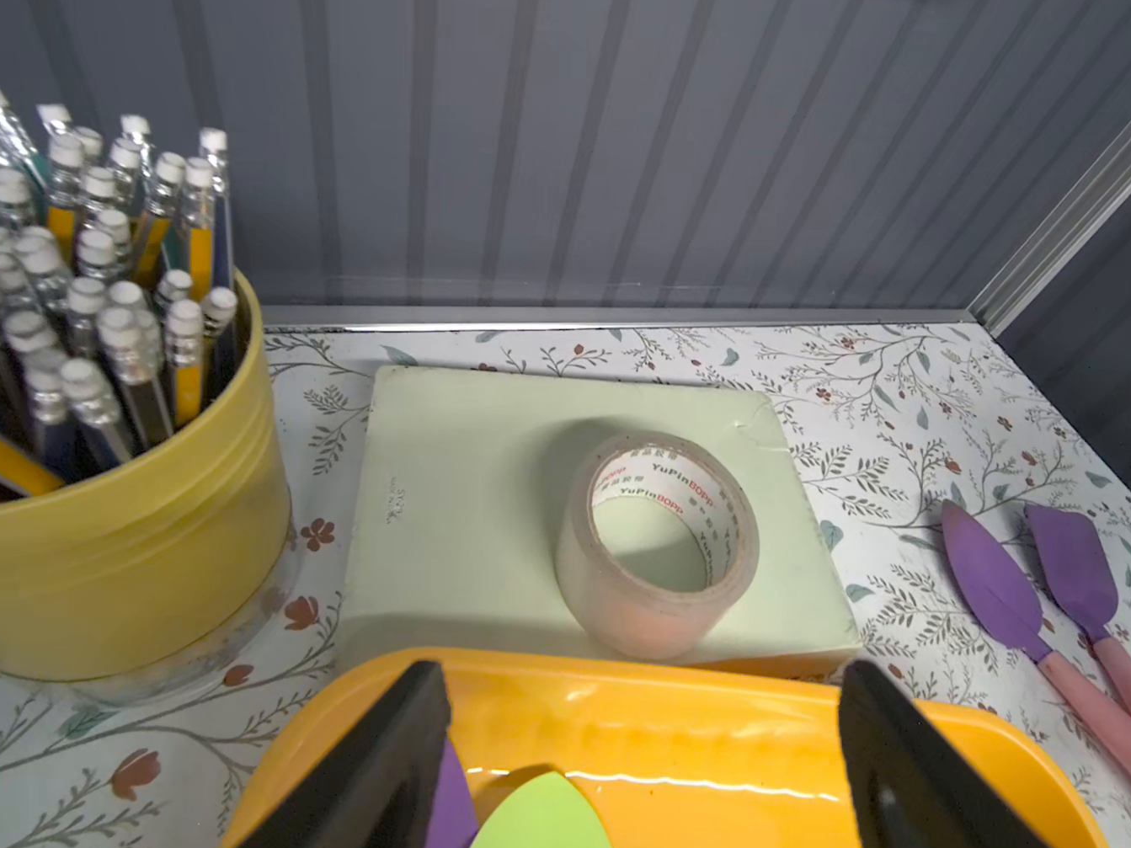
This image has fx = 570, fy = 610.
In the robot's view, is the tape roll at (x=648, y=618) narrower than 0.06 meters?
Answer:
No
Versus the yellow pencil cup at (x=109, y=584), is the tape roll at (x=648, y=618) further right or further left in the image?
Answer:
Right
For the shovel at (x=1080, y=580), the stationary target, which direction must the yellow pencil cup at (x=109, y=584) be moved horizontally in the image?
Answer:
Right
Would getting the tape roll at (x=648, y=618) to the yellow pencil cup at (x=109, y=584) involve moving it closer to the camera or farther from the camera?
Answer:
Closer
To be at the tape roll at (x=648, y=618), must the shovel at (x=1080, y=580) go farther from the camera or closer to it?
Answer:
Closer
